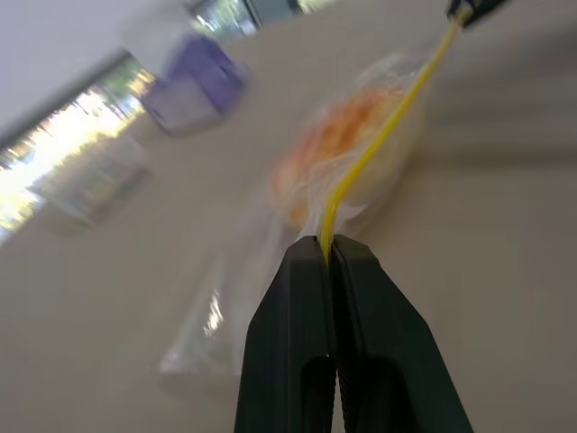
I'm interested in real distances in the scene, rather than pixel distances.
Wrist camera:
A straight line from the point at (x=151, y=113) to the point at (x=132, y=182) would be 0.101 meters long.
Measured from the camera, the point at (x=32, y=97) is 0.610 meters away.
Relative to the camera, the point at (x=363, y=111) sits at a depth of 0.209 meters.
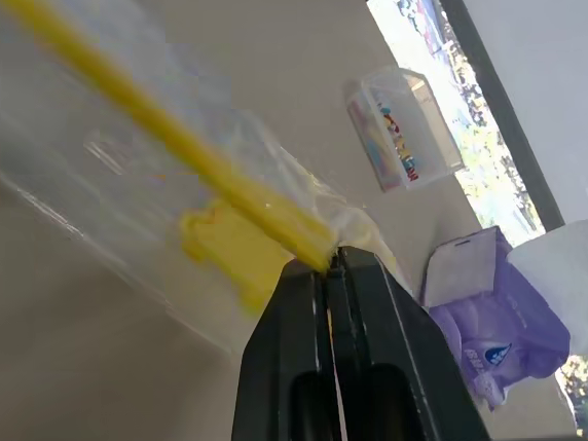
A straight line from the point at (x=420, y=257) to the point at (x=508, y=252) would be 0.074 meters long.
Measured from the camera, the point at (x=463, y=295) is 0.275 meters away.
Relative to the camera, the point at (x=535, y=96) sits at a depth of 0.768 meters.
